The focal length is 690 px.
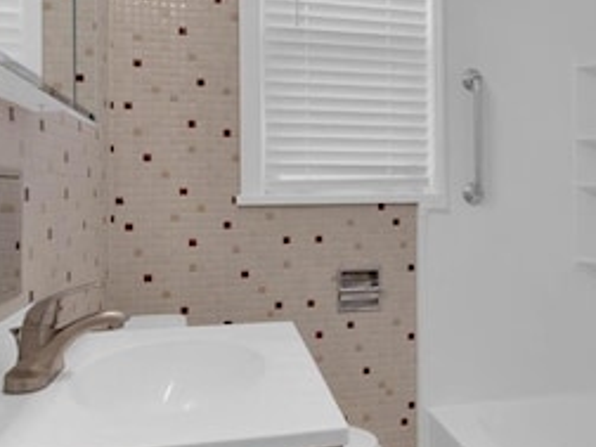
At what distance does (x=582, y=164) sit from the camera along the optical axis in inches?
94.3

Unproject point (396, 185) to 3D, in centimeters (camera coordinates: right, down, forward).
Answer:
(36, -14, 242)

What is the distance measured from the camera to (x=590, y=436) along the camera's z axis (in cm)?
236

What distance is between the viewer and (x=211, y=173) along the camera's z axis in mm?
2332

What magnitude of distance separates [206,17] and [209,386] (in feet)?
4.55

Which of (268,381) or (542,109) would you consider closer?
(268,381)

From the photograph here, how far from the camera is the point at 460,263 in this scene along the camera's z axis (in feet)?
7.77

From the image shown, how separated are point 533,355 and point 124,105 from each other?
1643 millimetres

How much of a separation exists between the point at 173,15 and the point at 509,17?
1155 millimetres

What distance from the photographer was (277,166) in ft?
7.79

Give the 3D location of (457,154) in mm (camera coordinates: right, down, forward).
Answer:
(565, -241, 2343)

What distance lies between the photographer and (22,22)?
44.2 inches

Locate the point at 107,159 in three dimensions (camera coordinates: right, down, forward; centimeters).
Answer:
(-58, -21, 227)

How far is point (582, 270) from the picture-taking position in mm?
2440

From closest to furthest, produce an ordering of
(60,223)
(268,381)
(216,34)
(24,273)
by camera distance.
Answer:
(268,381) < (24,273) < (60,223) < (216,34)

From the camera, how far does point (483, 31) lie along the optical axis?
2.34 m

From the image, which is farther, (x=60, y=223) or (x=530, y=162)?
(x=530, y=162)

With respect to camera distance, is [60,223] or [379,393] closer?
[60,223]

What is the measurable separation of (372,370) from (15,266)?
1376 millimetres

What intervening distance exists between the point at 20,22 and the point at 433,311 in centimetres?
168

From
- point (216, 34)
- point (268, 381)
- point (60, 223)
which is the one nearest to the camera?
point (268, 381)

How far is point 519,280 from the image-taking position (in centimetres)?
240

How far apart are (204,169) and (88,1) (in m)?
0.64
